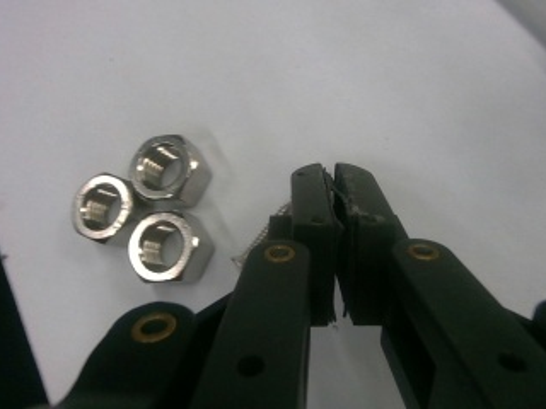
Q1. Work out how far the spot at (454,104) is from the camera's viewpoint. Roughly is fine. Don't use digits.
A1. eleven centimetres

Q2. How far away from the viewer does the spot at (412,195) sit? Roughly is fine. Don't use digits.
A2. ten centimetres

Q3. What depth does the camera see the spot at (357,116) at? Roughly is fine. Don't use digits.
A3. eleven centimetres

